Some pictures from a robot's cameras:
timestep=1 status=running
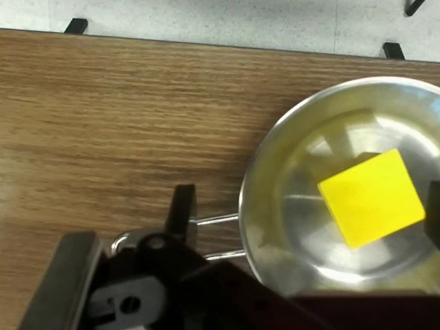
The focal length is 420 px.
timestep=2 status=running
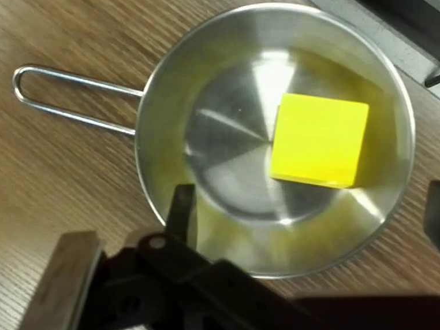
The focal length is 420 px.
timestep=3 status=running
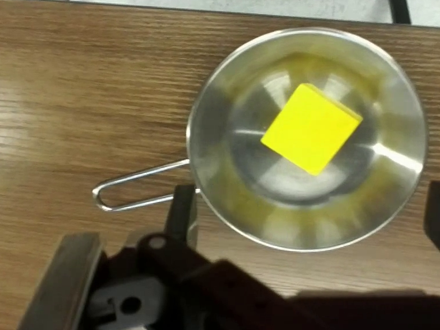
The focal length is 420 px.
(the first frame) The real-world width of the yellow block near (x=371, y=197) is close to 4 cm.
